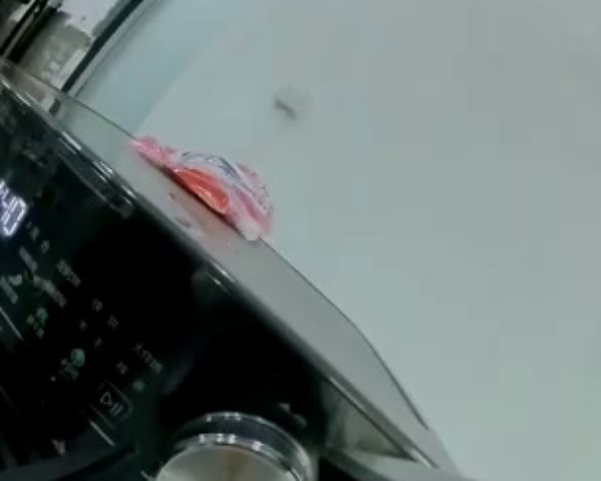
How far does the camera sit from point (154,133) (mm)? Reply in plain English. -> In this image, the depth of point (154,133) is roughly 950 mm.
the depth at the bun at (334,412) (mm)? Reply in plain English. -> This image doesn't seem to have a bun in it.
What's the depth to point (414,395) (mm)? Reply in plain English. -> Looking through the camera, point (414,395) is about 824 mm away.
